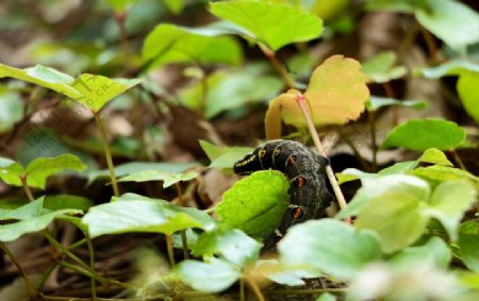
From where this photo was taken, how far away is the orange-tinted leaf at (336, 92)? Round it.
0.32 m.
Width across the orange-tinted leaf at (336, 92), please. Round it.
0.02 m.
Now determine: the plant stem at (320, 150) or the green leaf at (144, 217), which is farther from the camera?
The plant stem.
